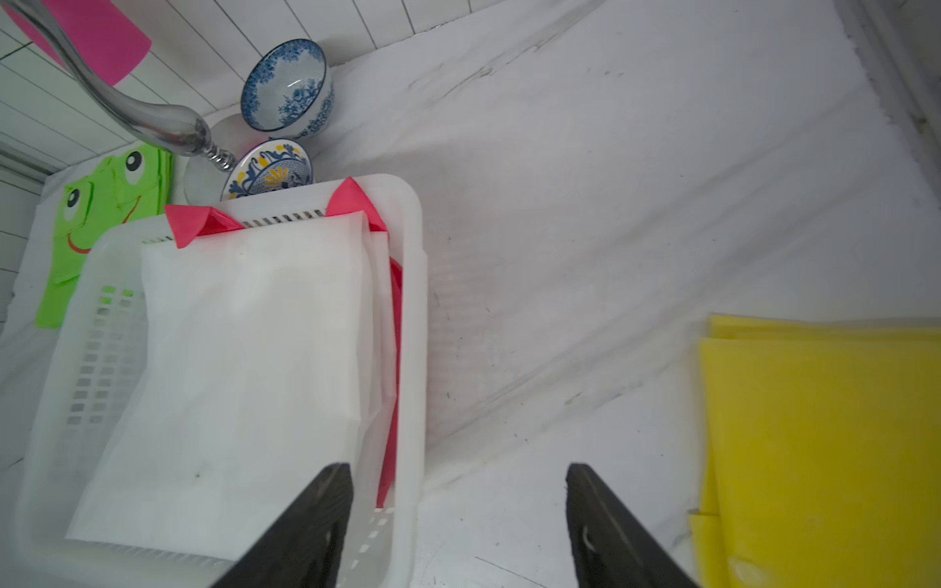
(1) Distance, please: fingertips to the white perforated basket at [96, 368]. (Unit: centimeters) Return JSON.
Solution: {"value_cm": 37.1}
